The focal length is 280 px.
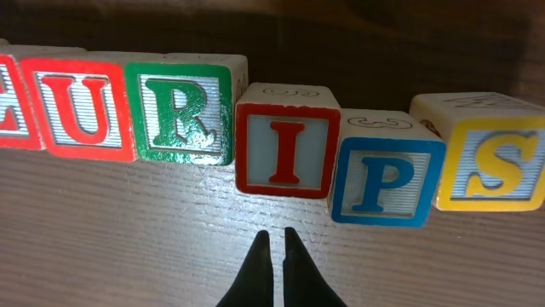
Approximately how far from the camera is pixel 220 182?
4.82 inches

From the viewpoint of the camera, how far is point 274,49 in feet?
0.322

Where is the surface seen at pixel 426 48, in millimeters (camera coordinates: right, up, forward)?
(54, 36, 94)

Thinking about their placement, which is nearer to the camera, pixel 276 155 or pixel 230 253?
pixel 276 155

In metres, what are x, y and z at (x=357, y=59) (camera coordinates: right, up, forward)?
(0.031, 0.033, 0.097)

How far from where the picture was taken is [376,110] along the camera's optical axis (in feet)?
0.338

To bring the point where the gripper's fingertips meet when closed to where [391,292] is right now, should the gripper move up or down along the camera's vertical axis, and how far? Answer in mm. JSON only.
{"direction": "down", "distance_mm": 36}

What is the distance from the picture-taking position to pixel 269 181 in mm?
84

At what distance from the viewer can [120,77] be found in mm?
76

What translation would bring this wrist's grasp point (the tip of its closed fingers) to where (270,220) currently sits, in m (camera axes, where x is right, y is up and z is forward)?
(0.000, 0.003, 0.033)

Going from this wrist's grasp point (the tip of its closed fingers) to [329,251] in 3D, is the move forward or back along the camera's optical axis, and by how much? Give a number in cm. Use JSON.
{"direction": "forward", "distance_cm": 3.7}

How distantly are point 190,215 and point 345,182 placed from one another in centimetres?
7.9

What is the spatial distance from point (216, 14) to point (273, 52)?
0.92 inches

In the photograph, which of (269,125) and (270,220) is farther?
(270,220)

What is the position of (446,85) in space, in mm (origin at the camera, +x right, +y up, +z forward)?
(63, 24, 98)

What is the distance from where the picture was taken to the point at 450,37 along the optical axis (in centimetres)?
9.2

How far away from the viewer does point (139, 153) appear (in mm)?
85

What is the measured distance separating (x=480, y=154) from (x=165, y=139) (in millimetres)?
90

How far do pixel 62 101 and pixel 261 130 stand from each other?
5.9 cm

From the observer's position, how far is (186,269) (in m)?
0.145

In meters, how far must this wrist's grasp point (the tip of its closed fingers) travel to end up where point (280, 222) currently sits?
0.034

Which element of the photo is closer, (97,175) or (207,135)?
(207,135)

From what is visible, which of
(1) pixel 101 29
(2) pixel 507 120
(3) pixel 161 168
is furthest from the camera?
(3) pixel 161 168

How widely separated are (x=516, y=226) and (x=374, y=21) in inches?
4.24

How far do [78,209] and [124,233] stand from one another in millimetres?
25

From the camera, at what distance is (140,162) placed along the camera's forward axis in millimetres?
121

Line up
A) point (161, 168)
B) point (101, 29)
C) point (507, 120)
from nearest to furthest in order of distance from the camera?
point (507, 120) → point (101, 29) → point (161, 168)
